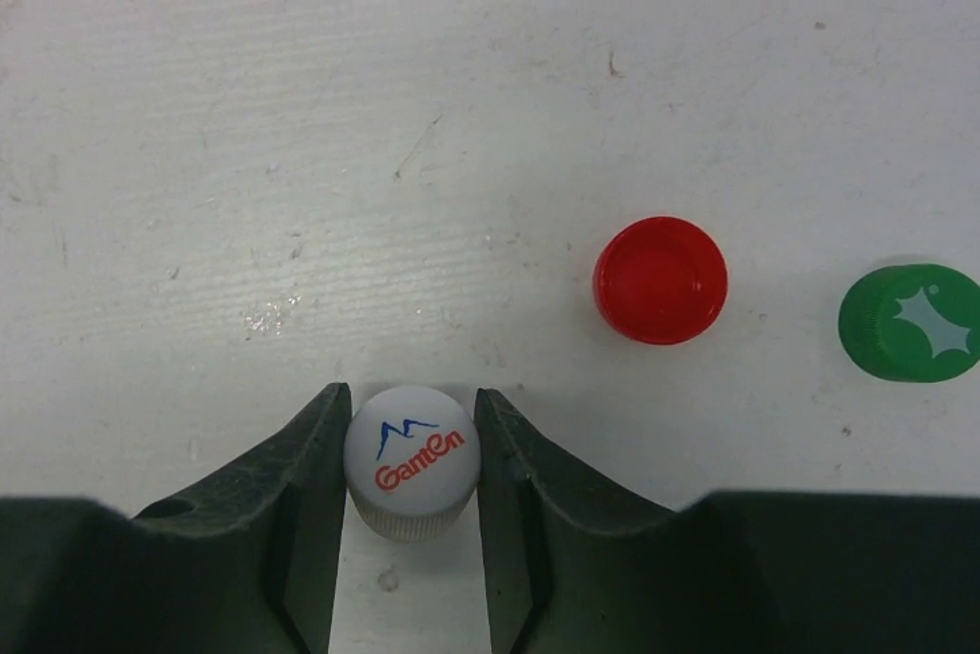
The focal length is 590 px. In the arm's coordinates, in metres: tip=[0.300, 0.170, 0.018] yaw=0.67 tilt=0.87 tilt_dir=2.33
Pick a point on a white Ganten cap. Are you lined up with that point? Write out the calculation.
White Ganten cap: at (410, 442)
Going straight down, the gripper lands at: (412, 398)
Offset right in the image ≈ 0.003 m
Offset up in the image ≈ -0.006 m
Image right, in the arm's axes = (cos(yaw), sin(yaw)) = (cos(0.67), sin(0.67)) = (0.784, 0.621)
Image up, in the arm's axes = (-sin(yaw), cos(yaw)) = (-0.621, 0.784)
Move = offset right × image right + offset up × image up = 0.003 × (0.784, 0.621) + (-0.006) × (-0.621, 0.784) = (0.006, -0.003) m
Target = tip + move = (0.300, 0.170) + (0.006, -0.003) = (0.306, 0.167) m
Distance to move = √(0.006² + (-0.003)²) = 0.007 m
Lined up (within 0.02 m)? 0.007 < 0.02, so yes
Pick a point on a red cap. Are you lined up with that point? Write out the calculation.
Red cap: at (659, 275)
Going straight down, the gripper lands at: (412, 398)
Offset right in the image ≈ 0.063 m
Offset up in the image ≈ 0.032 m
Image right, in the arm's axes = (cos(yaw), sin(yaw)) = (cos(0.67), sin(0.67)) = (0.784, 0.621)
Image up, in the arm's axes = (-sin(yaw), cos(yaw)) = (-0.621, 0.784)
Move = offset right × image right + offset up × image up = 0.063 × (0.784, 0.621) + 0.032 × (-0.621, 0.784) = (0.030, 0.064) m
Target = tip + move = (0.300, 0.170) + (0.030, 0.064) = (0.330, 0.234) m
Distance to move = √(0.030² + 0.064²) = 0.071 m
Lined up (within 0.02 m)? 0.071 ≥ 0.02, so no
